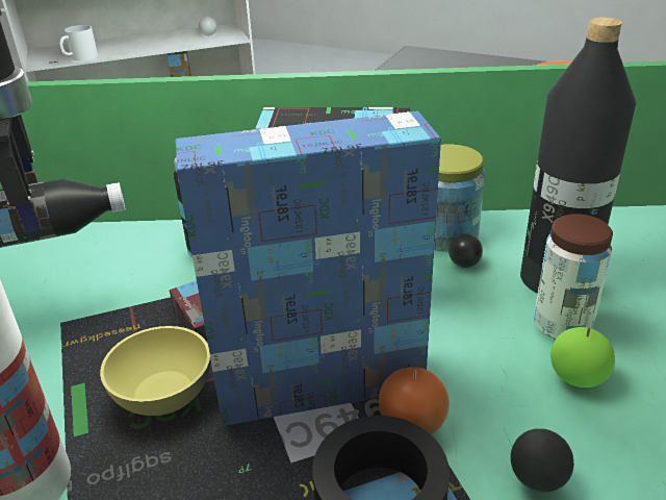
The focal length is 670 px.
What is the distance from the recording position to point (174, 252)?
90.6 centimetres

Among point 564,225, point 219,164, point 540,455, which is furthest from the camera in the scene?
point 564,225

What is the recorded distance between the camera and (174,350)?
711 mm

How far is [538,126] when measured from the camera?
1.129 meters

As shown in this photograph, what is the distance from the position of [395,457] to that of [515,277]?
1.090 feet

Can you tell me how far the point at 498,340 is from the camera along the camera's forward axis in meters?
0.741

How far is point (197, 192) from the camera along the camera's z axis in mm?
509

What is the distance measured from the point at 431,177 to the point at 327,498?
0.267 metres

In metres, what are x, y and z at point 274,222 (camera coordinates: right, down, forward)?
(-0.047, -0.022, 0.538)

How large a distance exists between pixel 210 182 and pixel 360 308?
18.5 cm

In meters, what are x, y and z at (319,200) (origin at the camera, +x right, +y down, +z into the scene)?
(-0.010, -0.039, 0.535)

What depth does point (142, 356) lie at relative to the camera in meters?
0.705

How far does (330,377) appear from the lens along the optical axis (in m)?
0.644

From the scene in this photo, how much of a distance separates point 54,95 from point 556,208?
0.811 metres

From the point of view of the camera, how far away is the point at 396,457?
59.2 cm

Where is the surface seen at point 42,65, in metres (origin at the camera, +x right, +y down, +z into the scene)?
(-0.994, -0.631, 2.297)

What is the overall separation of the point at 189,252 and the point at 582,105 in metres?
0.506

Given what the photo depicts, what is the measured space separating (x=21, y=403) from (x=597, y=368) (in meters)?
0.512

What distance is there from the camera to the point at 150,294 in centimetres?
83.1

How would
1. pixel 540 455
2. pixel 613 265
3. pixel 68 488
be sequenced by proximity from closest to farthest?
pixel 540 455
pixel 68 488
pixel 613 265

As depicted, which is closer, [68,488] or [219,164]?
[219,164]

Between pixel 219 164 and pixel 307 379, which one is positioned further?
pixel 307 379
